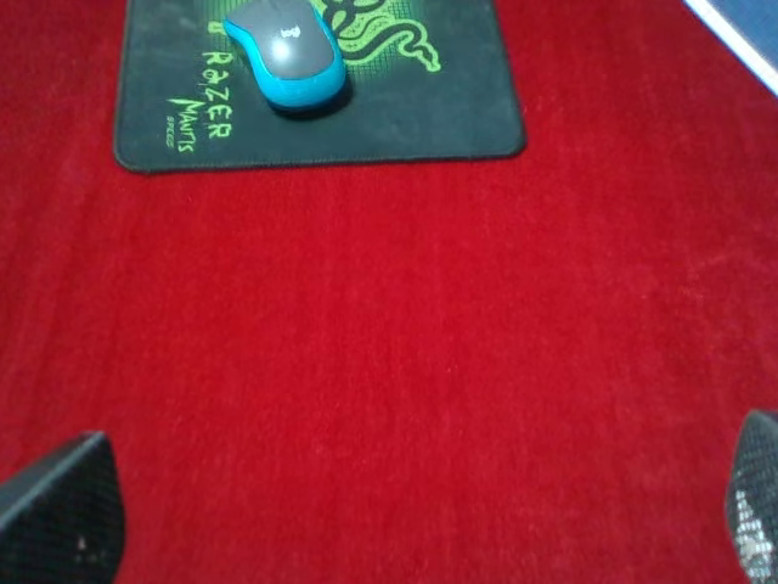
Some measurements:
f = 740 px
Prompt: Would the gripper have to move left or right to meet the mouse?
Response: left

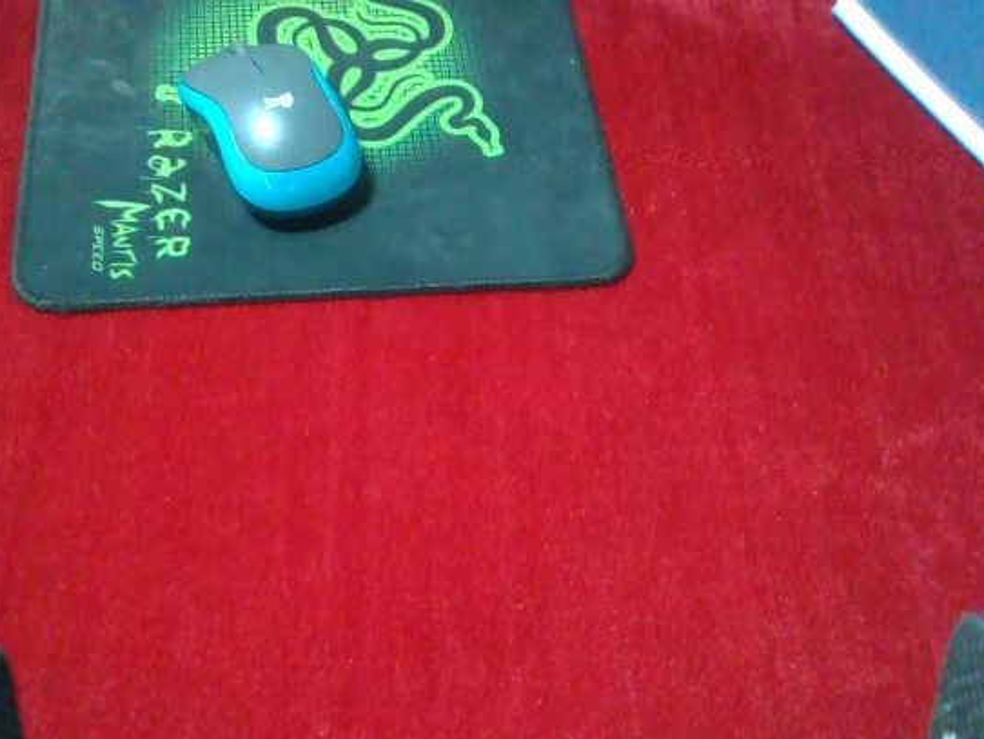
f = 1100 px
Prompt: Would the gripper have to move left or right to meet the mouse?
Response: left

